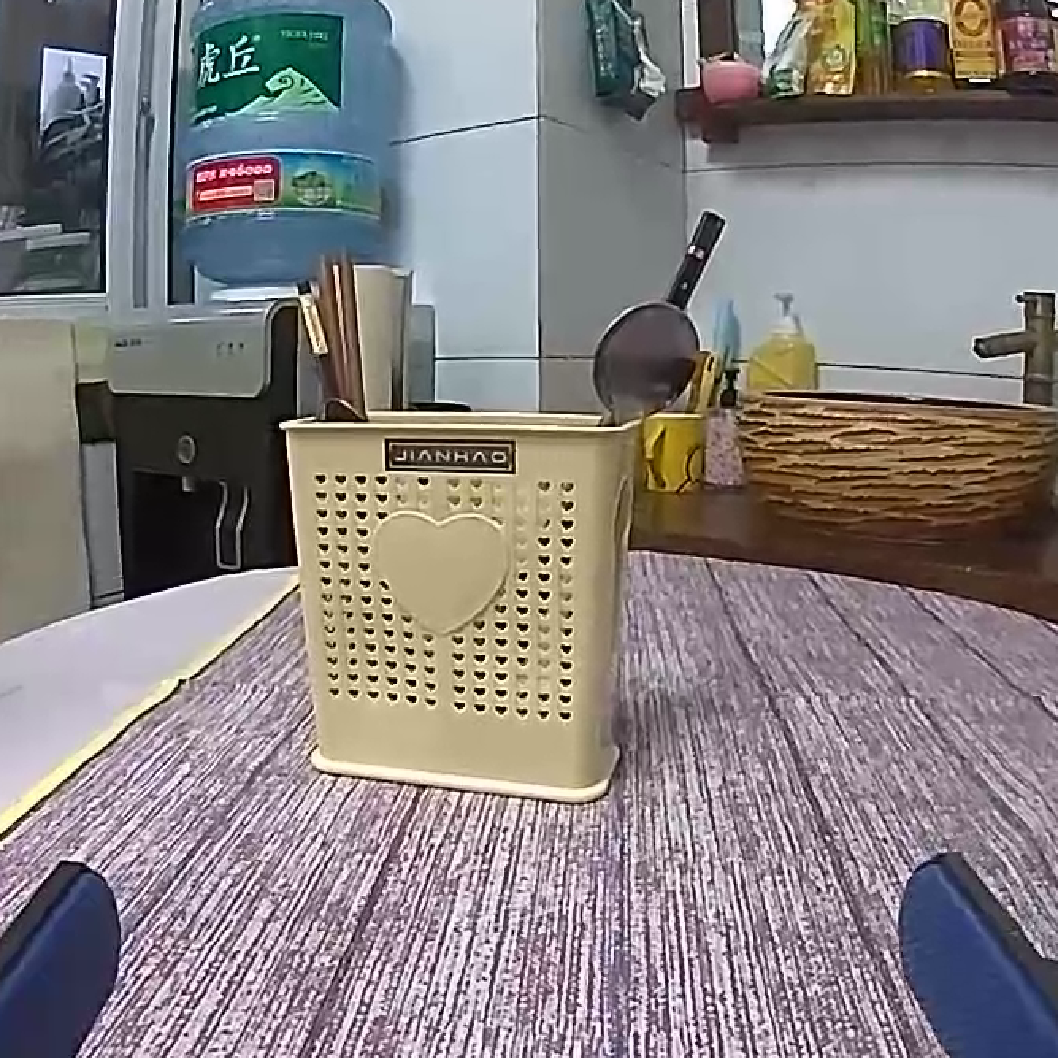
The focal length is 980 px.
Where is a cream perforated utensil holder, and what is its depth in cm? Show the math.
Pixel: (467, 548)
Edge pixels: (302, 600), (619, 609)
Apparent size = √((619 − 302)² + (609 − 600)²) = 317 px
Real size ≈ 13.3 cm
Depth = focal length × real size ÷ apparent size = 980 × 13.3 ÷ 317 = 41.1 cm
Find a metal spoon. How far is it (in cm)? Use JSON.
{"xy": [651, 348], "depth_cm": 41.5}
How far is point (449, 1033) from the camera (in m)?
0.25
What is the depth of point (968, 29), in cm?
102.2
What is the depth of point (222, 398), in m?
1.05
